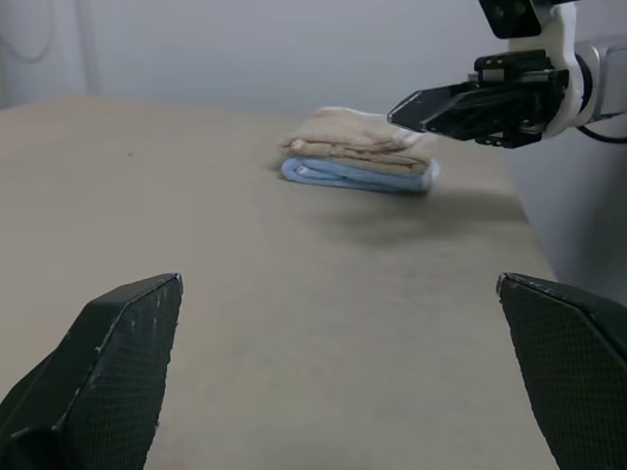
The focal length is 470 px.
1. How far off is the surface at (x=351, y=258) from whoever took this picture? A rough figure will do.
14 in
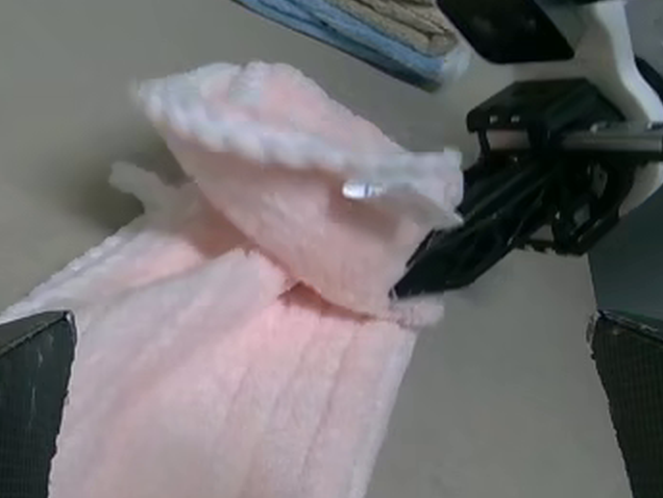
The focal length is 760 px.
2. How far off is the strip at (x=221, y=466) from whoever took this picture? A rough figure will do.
8 in
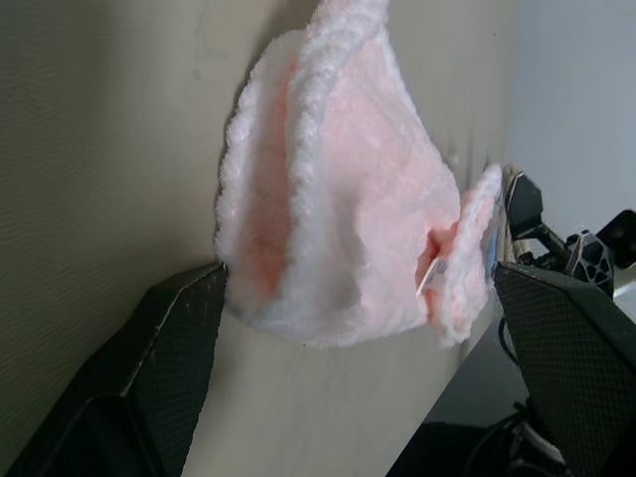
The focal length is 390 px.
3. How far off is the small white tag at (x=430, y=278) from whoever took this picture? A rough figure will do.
8 in
